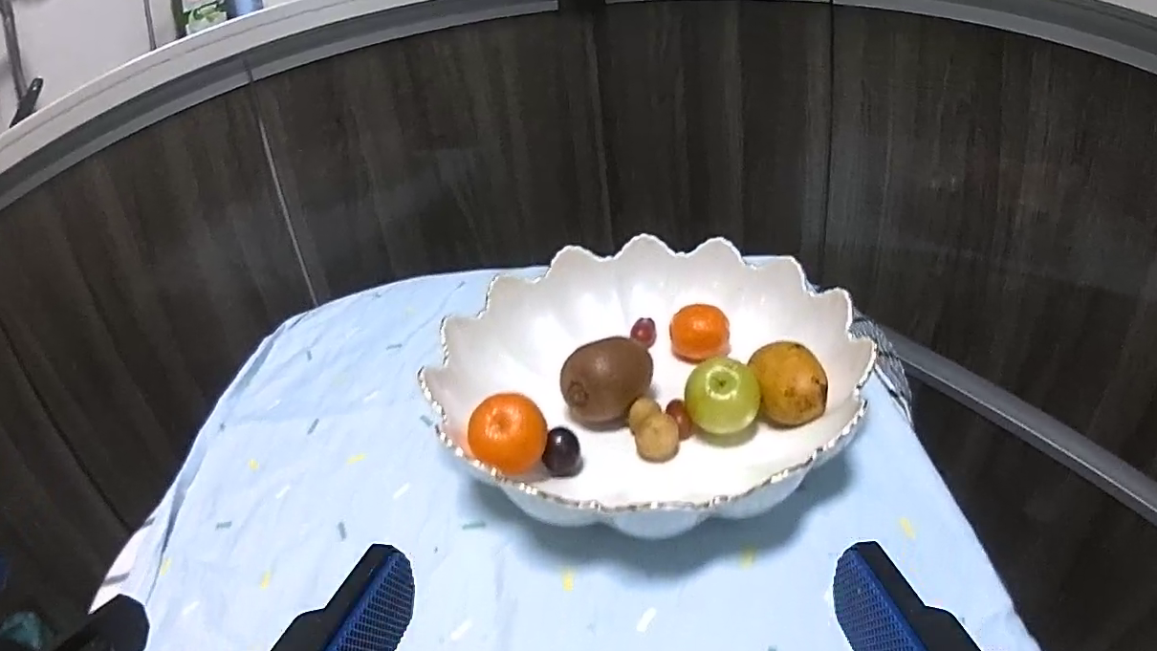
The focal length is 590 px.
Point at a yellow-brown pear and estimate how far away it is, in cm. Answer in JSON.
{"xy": [791, 384], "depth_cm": 35.3}
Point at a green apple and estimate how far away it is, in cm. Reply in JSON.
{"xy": [722, 396], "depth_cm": 35.2}
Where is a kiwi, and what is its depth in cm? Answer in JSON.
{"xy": [604, 380], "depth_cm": 36.9}
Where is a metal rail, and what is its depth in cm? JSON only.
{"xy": [1106, 474], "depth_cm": 38.7}
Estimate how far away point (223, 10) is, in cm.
69.5
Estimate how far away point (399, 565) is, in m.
0.10
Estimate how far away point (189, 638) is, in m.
0.27
